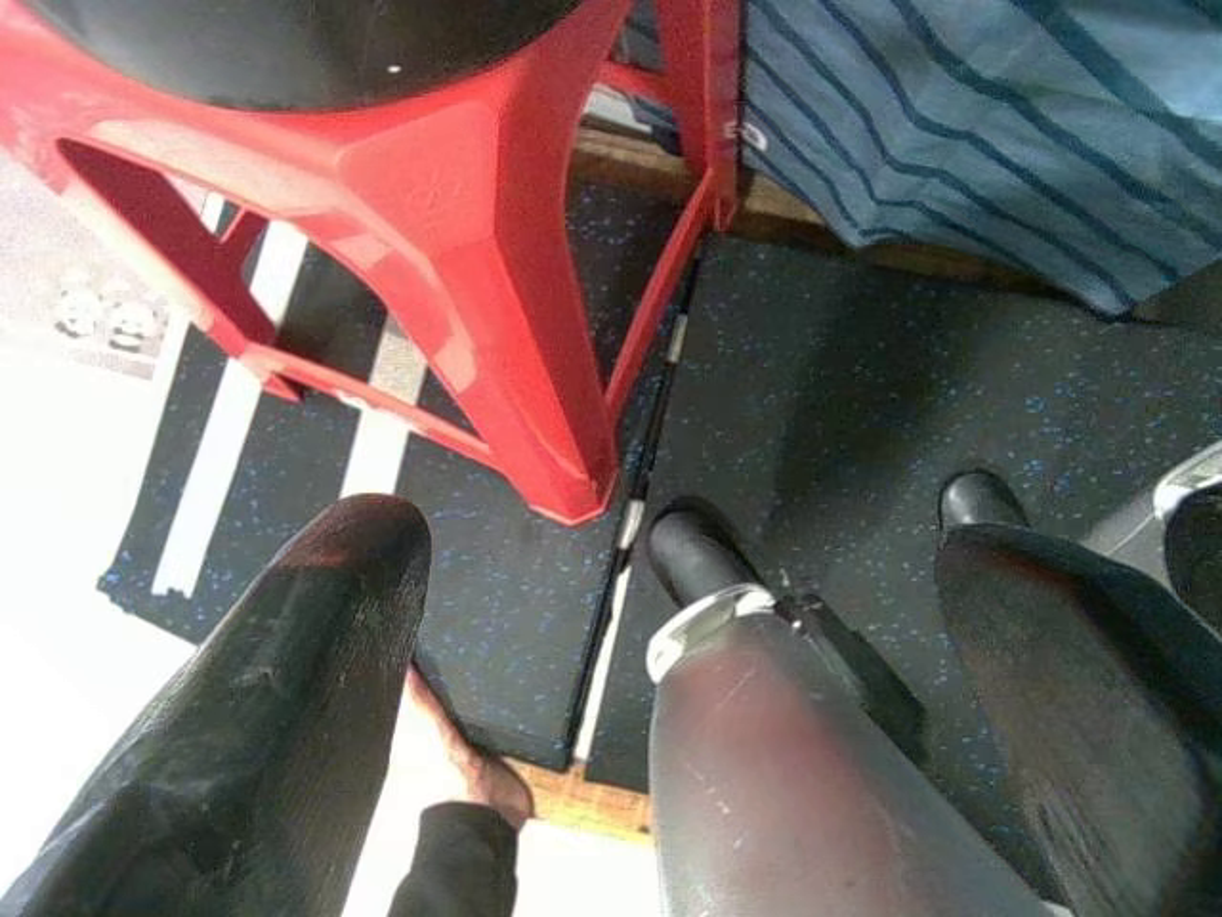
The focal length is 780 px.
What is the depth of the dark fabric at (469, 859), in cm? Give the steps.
True size ≈ 7.9 cm
Endpoints: (415, 859), (514, 859)
Size in the image = 514 − 415 = 99 px
Depth = focal length × true size / size in the image = 780 × 7.9 / 99 = 62.2 cm
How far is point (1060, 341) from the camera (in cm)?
64.3
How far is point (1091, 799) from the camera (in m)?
0.070
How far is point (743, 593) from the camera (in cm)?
40.7
